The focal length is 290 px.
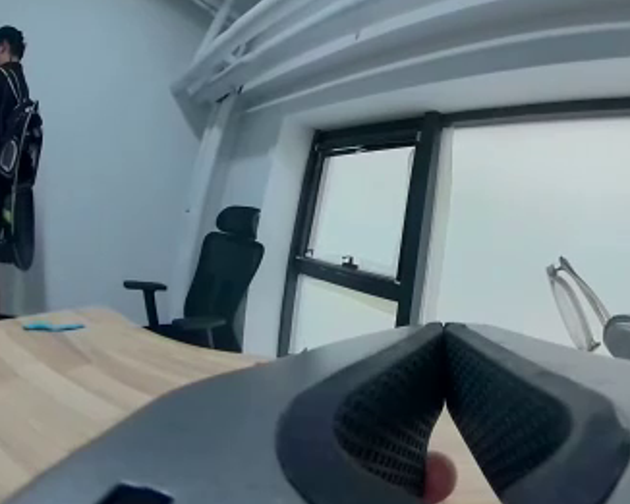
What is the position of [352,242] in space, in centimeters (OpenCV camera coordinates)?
(20.8, -5.2, 168.5)

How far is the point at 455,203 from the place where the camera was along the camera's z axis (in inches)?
48.24

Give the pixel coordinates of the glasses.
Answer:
(571, 304)

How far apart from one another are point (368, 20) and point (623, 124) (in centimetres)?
114.2

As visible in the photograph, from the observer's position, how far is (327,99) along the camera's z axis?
4.834 ft

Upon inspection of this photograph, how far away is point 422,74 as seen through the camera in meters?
1.01

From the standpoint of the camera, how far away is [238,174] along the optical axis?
2163mm

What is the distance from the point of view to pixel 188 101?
2.38m

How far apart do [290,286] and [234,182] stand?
0.85 meters

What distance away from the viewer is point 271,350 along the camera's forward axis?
79.48 inches

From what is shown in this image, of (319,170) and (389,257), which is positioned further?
(319,170)

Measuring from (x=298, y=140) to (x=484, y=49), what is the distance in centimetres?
128.9

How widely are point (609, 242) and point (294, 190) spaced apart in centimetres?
174.2

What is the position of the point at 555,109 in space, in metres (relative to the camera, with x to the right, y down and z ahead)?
(0.941, -0.569, 0.804)

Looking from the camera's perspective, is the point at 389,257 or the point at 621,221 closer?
the point at 621,221

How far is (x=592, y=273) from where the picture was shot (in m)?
0.76

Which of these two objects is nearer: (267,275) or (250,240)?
(250,240)

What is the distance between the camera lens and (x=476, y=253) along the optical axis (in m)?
1.14
